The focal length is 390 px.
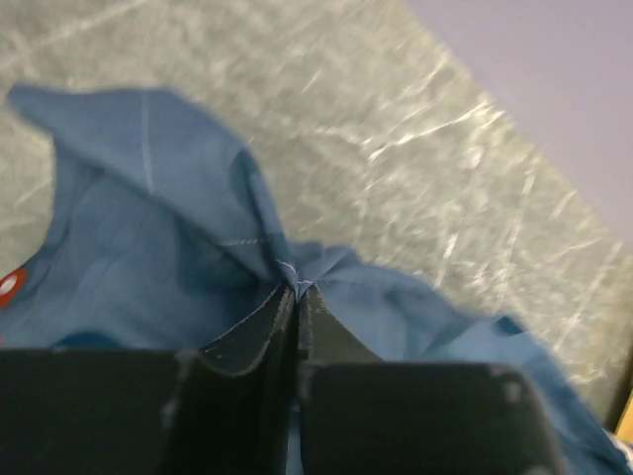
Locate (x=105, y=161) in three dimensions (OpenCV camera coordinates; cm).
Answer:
(-13.8, -5.1, 25.2)

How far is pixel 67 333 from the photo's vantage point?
0.781 feet

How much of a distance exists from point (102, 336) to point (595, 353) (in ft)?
2.217

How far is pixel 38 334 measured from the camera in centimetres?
23.5

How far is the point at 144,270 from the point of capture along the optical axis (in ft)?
0.846

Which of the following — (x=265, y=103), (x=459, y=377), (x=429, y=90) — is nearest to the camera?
(x=459, y=377)

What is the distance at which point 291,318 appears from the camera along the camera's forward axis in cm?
10.6

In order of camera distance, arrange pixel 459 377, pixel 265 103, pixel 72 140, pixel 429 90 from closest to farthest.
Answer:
1. pixel 459 377
2. pixel 72 140
3. pixel 265 103
4. pixel 429 90

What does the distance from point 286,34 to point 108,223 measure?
22.5cm

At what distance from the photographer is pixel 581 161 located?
1.609ft

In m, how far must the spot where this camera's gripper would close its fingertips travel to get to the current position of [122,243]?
0.164

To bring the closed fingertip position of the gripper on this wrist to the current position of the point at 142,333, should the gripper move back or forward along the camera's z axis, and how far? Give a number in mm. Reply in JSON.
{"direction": "forward", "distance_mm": 102}

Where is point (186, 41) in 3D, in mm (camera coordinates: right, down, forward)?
(-104, -161, 310)

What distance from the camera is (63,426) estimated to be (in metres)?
0.030

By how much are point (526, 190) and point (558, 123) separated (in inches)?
3.47

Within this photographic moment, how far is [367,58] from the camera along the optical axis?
0.384 metres

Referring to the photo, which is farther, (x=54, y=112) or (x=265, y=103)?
(x=265, y=103)

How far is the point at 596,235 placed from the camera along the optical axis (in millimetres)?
574

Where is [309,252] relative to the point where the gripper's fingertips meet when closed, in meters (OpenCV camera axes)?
(0.000, -0.006, 0.203)

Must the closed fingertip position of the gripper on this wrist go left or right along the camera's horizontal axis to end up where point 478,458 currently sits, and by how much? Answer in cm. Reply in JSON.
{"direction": "right", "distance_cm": 1.8}

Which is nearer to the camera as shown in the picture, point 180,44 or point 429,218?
point 180,44

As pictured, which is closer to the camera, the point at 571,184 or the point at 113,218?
the point at 113,218

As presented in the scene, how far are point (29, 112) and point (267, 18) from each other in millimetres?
203

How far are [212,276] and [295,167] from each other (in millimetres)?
138

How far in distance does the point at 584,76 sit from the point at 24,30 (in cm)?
48.3

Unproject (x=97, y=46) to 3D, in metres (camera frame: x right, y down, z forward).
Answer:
(-0.161, -0.144, 0.284)

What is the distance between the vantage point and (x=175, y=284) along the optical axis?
10.35 inches
